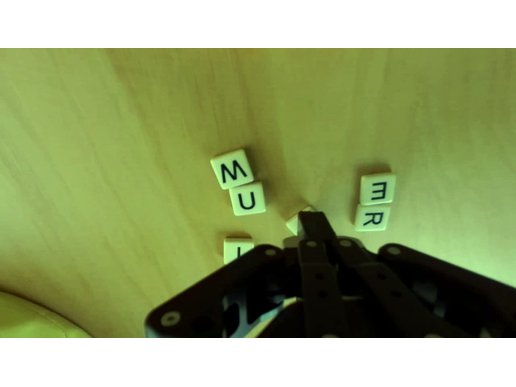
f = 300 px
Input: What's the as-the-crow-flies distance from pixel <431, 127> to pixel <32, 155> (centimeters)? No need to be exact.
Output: 21 cm
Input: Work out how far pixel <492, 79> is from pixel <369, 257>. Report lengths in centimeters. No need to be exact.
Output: 11 cm
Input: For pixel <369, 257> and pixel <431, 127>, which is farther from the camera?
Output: pixel <431, 127>
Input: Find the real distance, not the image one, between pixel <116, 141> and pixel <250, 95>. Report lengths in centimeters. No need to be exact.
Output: 7 cm
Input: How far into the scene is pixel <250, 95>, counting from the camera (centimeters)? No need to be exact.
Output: 14 cm
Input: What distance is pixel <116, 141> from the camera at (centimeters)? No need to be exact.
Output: 15 cm
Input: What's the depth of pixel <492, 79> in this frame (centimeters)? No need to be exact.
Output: 14 cm
